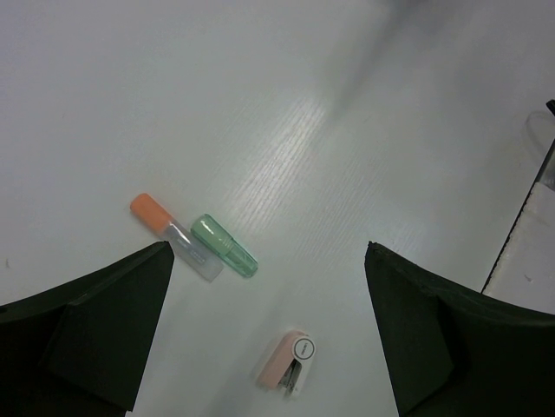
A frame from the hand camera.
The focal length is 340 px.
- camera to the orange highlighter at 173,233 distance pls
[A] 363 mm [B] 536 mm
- A
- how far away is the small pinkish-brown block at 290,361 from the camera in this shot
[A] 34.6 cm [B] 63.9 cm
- A
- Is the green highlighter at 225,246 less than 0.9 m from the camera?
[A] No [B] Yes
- B
